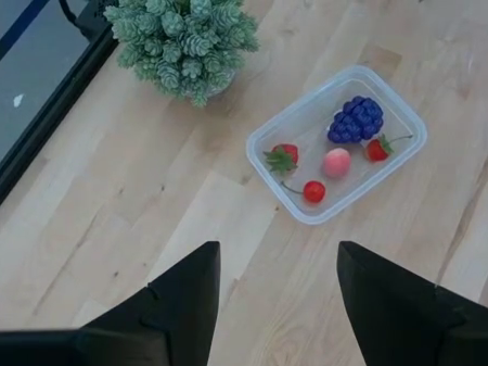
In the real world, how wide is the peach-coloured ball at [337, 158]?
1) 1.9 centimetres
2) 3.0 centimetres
2
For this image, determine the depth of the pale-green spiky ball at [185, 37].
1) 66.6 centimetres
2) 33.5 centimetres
2
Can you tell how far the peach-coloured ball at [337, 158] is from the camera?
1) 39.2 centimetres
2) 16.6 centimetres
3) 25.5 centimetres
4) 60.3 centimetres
1
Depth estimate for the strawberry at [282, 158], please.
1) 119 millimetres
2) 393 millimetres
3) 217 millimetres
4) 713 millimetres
2
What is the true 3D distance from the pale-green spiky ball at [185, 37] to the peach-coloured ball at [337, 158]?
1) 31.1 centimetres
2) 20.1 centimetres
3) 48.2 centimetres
2
